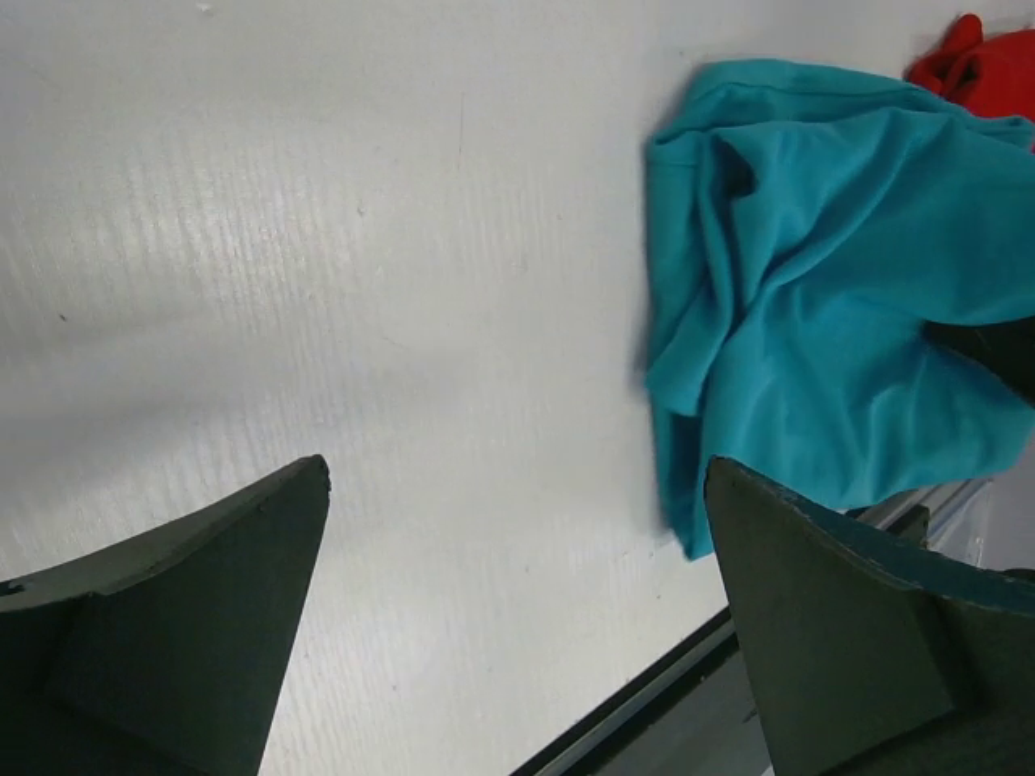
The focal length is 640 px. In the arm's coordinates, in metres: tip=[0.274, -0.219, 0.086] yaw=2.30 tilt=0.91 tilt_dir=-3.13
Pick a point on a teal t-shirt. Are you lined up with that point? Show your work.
Teal t-shirt: at (825, 307)
Going straight down, the gripper lands at: (369, 409)
Offset right in the picture ≈ 0.214 m
Offset up in the picture ≈ 0.021 m
Picture right, in the arm's axes = (cos(yaw), sin(yaw)) = (cos(2.30), sin(2.30)) = (-0.666, 0.746)
Picture up, in the arm's axes = (-sin(yaw), cos(yaw)) = (-0.746, -0.666)
Move = offset right × picture right + offset up × picture up = 0.214 × (-0.666, 0.746) + 0.021 × (-0.746, -0.666) = (-0.158, 0.146) m
Target = tip + move = (0.274, -0.219) + (-0.158, 0.146) = (0.116, -0.073) m
Length of the move = √((-0.158)² + 0.146²) = 0.215 m
Lined up (within 0.02 m)? 0.215 ≥ 0.02, so no
